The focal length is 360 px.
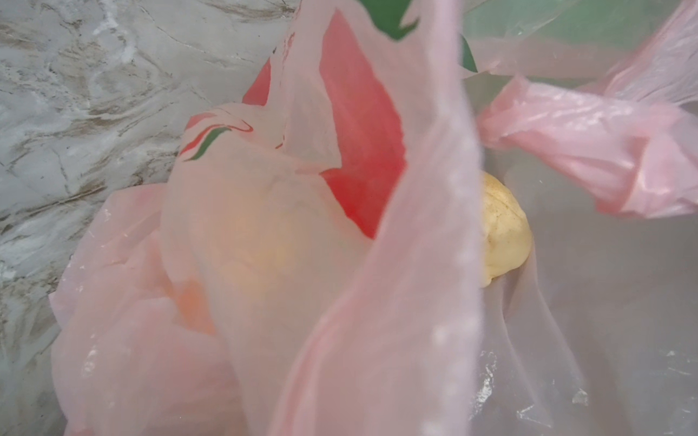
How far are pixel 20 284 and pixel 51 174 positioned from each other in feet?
0.263

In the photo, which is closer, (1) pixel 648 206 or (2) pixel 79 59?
(1) pixel 648 206

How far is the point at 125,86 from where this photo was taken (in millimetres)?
299

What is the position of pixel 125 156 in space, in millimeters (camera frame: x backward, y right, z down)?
(-268, -176, -45)

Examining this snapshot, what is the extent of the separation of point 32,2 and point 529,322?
49.8cm

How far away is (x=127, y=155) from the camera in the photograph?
268 mm

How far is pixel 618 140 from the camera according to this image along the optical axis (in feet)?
0.290

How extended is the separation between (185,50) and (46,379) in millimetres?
278

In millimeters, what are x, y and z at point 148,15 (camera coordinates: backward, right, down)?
(-346, -201, -189)

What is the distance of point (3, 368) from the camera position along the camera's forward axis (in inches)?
7.32

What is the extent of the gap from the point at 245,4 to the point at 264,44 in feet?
0.209

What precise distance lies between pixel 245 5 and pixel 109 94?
17.6cm

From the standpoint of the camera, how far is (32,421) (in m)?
0.179

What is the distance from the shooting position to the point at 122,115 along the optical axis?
284mm

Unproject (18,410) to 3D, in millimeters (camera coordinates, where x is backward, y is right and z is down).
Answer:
(-179, -184, 100)

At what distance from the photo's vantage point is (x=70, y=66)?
29.5 cm

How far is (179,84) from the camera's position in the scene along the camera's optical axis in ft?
1.030

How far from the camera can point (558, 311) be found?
0.866 feet

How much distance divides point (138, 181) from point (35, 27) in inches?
7.66
